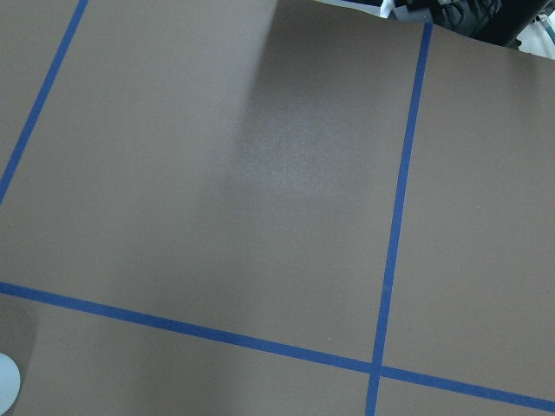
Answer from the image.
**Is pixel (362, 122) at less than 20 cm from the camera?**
no

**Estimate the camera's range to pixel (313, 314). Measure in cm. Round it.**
It's 40 cm away.

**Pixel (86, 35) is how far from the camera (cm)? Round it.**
Its depth is about 45 cm.

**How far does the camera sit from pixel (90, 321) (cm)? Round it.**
It's about 38 cm away.

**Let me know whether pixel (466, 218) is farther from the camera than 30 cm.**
yes

